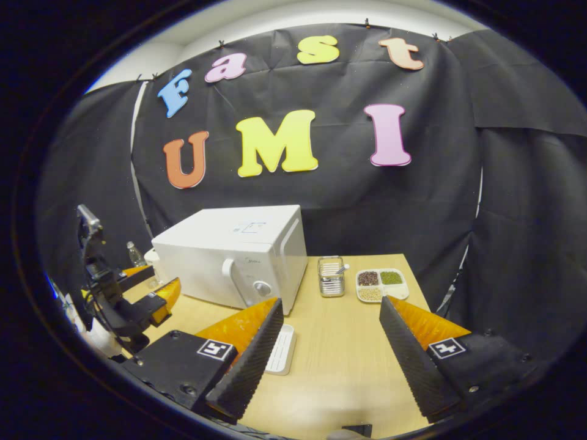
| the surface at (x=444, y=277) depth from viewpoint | 775 mm |
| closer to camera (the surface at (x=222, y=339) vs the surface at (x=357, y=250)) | the surface at (x=222, y=339) |
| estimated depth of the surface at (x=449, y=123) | 522 mm |
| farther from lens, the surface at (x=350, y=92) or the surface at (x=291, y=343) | the surface at (x=350, y=92) |
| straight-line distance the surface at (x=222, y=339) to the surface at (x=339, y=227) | 787 mm |
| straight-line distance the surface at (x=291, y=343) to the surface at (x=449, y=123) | 1040 mm |
